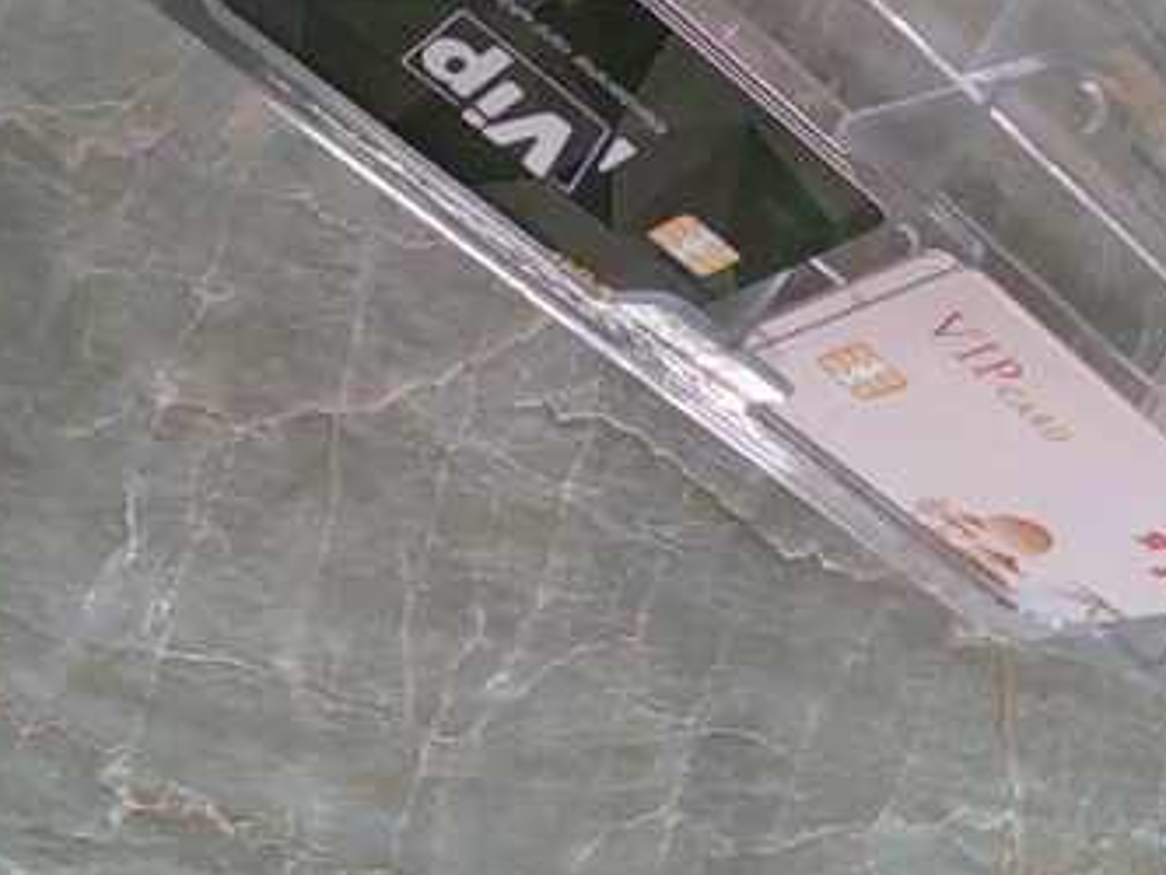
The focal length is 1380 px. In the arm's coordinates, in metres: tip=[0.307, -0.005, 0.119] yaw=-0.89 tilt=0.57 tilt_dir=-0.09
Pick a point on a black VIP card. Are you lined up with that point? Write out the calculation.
Black VIP card: pixel (481, 64)
Where the gripper would land: (203, 486)
Offset right in the picture: about 0.031 m
Offset up in the picture: about 0.057 m
Picture right, in the arm's axes = (cos(yaw), sin(yaw)) = (cos(-0.89), sin(-0.89)) = (0.629, -0.777)
Picture up, in the arm's axes = (-sin(yaw), cos(yaw)) = (0.777, 0.629)
Move = offset right * picture right + offset up * picture up = 0.031 * (0.629, -0.777) + 0.057 * (0.777, 0.629) = (0.064, 0.012) m
New position = tip + move = (0.307, -0.005) + (0.064, 0.012) = (0.371, 0.007) m
Length of the move = sqrt(0.064^2 + 0.012^2) = 0.065 m
Lined up (within 0.02 m)? 0.065 >= 0.02, so no
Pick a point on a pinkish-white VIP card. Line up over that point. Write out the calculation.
Pinkish-white VIP card: pixel (1024, 449)
Where the gripper would land: (203, 486)
Offset right in the picture: about 0.113 m
Offset up in the picture: about 0.003 m
Picture right, in the arm's axes = (cos(yaw), sin(yaw)) = (cos(-0.89), sin(-0.89)) = (0.629, -0.777)
Picture up, in the arm's axes = (-sin(yaw), cos(yaw)) = (0.777, 0.629)
Move = offset right * picture right + offset up * picture up = 0.113 * (0.629, -0.777) + 0.003 * (0.777, 0.629) = (0.073, -0.086) m
New position = tip + move = (0.307, -0.005) + (0.073, -0.086) = (0.380, -0.091) m
Length of the move = sqrt(0.073^2 + (-0.086)^2) = 0.113 m
Lined up before the move (within 0.02 m)? 0.113 >= 0.02, so no
